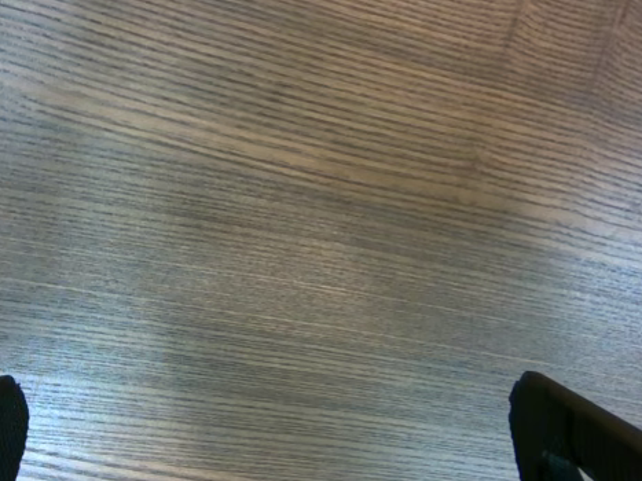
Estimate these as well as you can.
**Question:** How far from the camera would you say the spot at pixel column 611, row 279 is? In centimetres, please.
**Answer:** 18.9

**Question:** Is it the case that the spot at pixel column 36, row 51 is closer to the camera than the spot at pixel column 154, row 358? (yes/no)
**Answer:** Yes

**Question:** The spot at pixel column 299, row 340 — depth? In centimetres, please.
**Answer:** 17.0

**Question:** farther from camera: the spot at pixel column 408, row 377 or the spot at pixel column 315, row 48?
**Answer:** spot at pixel column 408, row 377

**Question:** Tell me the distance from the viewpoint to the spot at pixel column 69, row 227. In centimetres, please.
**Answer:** 14.8

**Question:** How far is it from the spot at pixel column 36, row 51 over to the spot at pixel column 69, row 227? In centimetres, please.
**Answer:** 5.9

